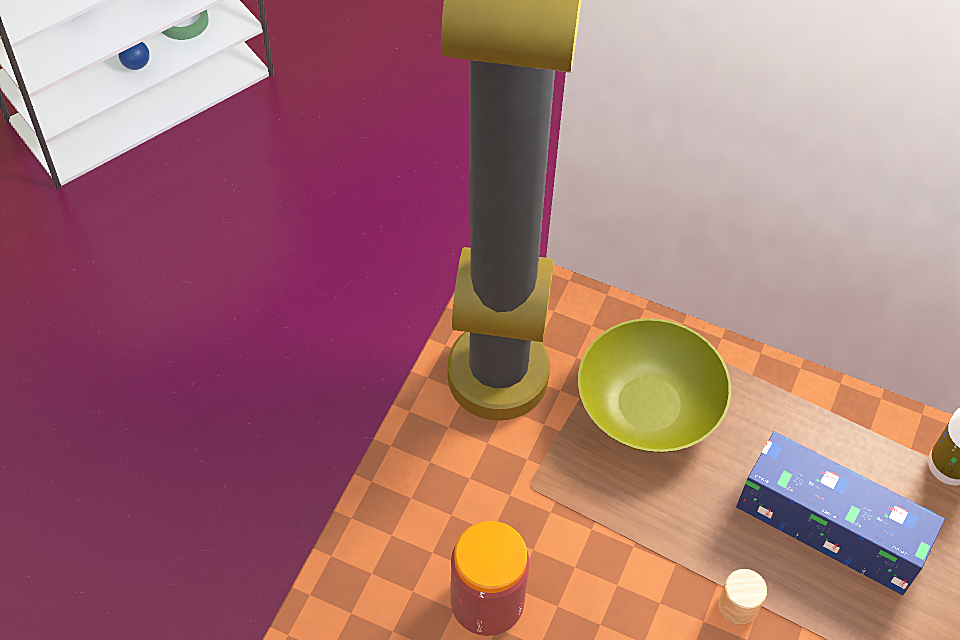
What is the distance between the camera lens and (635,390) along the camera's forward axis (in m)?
1.712

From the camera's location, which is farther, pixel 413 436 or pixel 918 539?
pixel 413 436

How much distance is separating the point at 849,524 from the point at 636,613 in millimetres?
245

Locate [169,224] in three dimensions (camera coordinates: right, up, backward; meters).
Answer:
(-0.607, 0.187, -2.861)

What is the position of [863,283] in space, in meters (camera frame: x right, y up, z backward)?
(0.541, 0.052, -2.064)

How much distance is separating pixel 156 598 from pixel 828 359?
1168 mm

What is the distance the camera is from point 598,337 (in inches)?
66.73

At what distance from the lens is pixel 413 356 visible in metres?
2.712

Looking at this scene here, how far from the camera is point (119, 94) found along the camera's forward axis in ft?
9.353

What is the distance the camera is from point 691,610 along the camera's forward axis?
157.4 cm

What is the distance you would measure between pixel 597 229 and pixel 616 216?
55 mm

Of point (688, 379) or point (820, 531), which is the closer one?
point (820, 531)

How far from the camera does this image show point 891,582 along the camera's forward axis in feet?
5.178

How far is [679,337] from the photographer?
1.714 meters

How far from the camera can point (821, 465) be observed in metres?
1.584

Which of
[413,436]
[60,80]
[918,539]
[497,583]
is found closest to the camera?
[497,583]

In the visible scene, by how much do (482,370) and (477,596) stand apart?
0.958ft

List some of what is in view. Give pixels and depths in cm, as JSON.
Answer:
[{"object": "box", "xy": [840, 513], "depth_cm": 155.4}, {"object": "cylinder", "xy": [742, 596], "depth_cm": 153.1}]
